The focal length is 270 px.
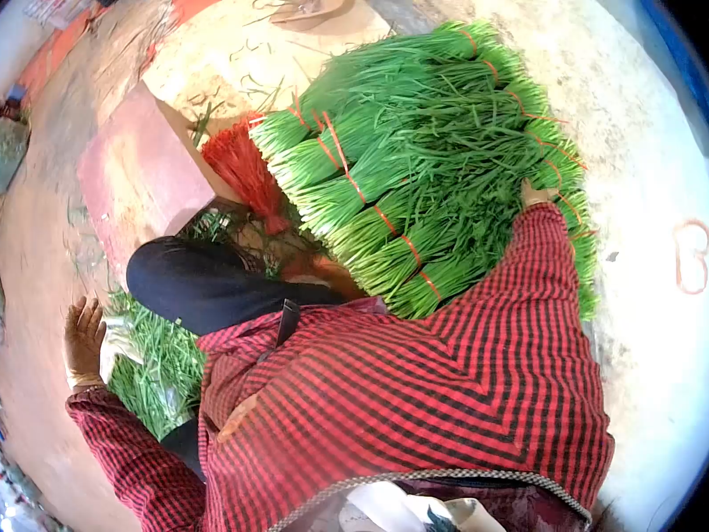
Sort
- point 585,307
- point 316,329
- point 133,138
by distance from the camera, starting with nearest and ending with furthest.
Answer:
point 316,329 < point 133,138 < point 585,307

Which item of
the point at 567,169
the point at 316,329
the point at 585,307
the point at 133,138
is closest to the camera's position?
the point at 316,329

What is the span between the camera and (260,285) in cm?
41.0

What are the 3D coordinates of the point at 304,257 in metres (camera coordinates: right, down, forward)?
(-0.147, -0.024, 0.788)

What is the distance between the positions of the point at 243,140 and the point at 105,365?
93.5 cm

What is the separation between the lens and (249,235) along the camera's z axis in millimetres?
762

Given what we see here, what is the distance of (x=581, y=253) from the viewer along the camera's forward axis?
1.871 feet

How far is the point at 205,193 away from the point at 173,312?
237 millimetres

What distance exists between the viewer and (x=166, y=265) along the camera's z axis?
331 mm

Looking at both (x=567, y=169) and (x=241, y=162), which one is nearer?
(x=567, y=169)

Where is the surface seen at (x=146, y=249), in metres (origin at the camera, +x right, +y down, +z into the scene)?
(-0.328, -0.028, 0.337)

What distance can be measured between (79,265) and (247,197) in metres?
1.010

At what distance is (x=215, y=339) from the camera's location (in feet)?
1.196

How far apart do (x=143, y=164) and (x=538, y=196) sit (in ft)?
2.831

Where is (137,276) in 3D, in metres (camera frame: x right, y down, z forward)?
(-0.322, 0.015, 0.312)

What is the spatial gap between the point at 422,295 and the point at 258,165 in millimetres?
552

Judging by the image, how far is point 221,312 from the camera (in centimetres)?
37.4

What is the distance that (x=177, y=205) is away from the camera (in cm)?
44.8

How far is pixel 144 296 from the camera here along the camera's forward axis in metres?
0.321

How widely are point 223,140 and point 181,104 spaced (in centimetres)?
34.8

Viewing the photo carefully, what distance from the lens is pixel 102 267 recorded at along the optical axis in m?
0.735

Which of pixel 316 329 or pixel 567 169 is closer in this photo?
pixel 316 329

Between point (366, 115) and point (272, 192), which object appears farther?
point (272, 192)
